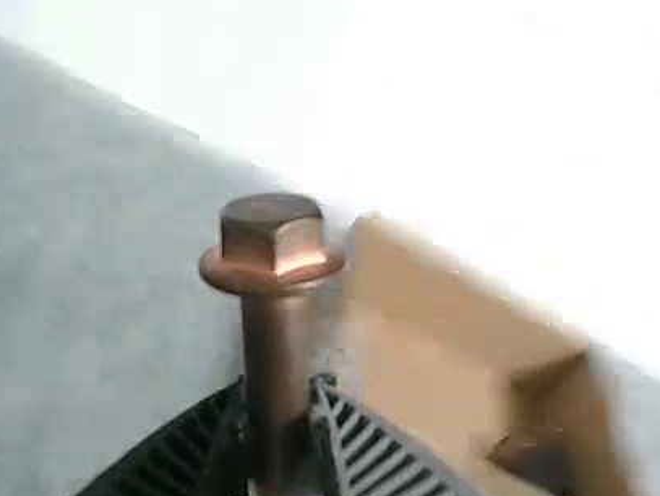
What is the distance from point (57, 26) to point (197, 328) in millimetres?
215

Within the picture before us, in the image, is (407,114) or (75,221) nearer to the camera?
(75,221)

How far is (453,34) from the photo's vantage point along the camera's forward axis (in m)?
0.427

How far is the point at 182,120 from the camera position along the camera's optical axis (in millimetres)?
454

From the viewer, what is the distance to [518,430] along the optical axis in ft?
1.286

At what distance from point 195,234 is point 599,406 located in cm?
23.3

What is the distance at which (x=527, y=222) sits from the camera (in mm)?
485

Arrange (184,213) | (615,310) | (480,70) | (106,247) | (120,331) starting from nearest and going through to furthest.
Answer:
(120,331)
(106,247)
(184,213)
(480,70)
(615,310)

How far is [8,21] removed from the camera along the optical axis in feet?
1.400

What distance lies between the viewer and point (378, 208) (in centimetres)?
48.1

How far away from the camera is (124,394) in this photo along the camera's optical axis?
0.896ft

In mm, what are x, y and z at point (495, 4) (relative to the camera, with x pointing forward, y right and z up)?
(419, 91, 134)

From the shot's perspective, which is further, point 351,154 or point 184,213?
point 351,154

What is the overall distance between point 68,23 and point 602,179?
0.335 m

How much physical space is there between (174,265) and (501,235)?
23.3 cm

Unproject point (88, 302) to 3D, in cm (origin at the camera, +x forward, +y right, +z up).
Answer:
(30.5, -10.2, -2.3)

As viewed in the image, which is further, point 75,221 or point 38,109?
point 38,109

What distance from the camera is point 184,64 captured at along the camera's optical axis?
437mm

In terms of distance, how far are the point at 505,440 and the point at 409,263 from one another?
0.340 feet

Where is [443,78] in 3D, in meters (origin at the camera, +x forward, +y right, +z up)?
(0.439, 0.066, 0.099)

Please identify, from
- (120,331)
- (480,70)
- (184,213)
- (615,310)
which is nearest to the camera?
(120,331)

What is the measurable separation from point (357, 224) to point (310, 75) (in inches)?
4.02

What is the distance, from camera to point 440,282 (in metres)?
0.388
